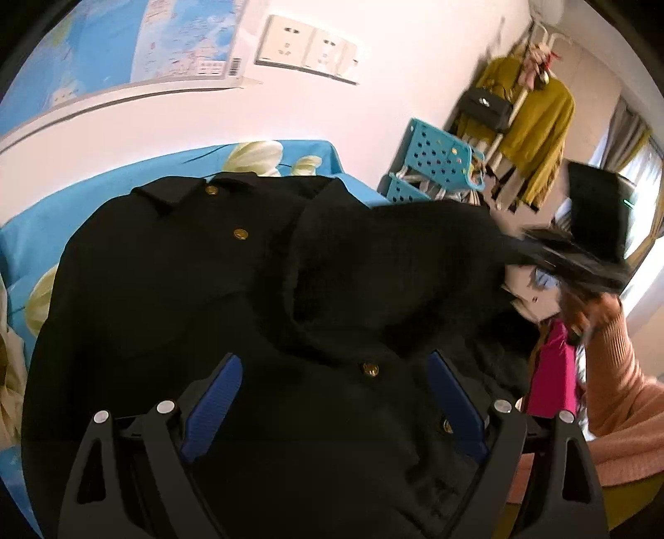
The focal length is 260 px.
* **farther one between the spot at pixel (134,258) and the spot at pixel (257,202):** The spot at pixel (257,202).
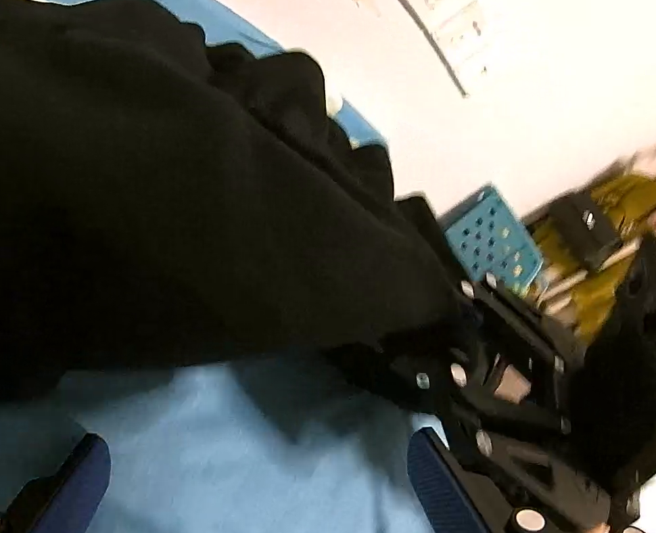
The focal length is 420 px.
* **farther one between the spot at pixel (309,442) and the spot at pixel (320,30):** The spot at pixel (320,30).
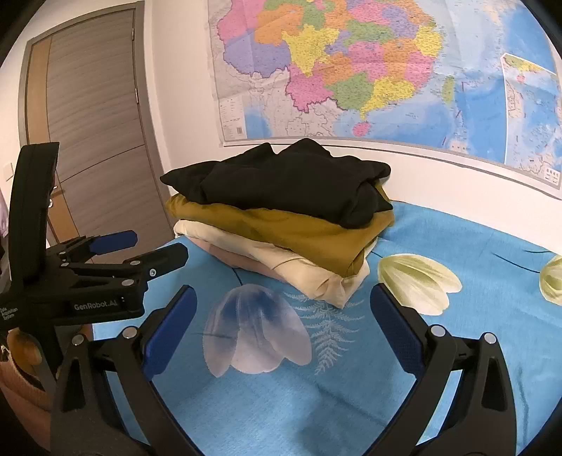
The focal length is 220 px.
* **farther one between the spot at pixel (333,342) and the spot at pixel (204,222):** The spot at pixel (204,222).
